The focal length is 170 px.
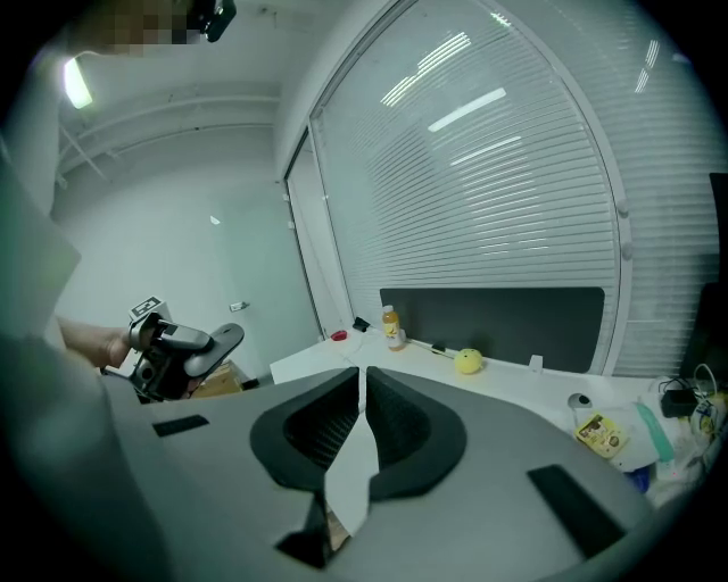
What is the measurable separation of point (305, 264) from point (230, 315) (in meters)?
0.96

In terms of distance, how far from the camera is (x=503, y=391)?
33.1cm

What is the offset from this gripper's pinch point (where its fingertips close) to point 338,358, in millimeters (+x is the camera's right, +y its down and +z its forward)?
(-112, 249, 607)

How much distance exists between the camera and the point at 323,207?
3.385 feet

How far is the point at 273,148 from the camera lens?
5.243 ft

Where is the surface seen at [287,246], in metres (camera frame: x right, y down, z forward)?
(-0.842, -0.461, 1.726)

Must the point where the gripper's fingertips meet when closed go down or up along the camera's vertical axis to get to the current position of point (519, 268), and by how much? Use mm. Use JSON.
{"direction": "up", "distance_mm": 105}

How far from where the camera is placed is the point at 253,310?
1.59 m

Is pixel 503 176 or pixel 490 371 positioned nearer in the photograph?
pixel 503 176

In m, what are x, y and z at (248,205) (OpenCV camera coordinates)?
(-1.250, -0.896, 1.525)

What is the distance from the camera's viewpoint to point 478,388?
0.38m

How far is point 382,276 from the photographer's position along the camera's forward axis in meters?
0.78

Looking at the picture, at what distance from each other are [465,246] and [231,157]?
2486 mm

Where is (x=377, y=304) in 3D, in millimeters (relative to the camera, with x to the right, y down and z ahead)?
(56, 76, 866)

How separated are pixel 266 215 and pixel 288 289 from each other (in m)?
0.83

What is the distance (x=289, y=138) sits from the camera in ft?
3.95

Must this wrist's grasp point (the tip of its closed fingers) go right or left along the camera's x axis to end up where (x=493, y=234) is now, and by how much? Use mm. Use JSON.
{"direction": "right", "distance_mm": 343}

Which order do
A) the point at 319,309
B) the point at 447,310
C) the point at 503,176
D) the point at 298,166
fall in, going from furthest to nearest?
the point at 319,309, the point at 298,166, the point at 447,310, the point at 503,176

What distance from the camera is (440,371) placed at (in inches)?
19.43

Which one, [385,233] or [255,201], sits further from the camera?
[255,201]

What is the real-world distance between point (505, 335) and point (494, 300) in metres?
0.11

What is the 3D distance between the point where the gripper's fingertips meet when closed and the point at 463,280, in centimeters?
49.3

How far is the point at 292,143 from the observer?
3.740 feet

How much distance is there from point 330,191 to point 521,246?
0.99m

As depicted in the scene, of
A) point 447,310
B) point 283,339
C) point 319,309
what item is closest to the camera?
point 447,310

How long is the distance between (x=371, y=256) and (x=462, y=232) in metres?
0.44
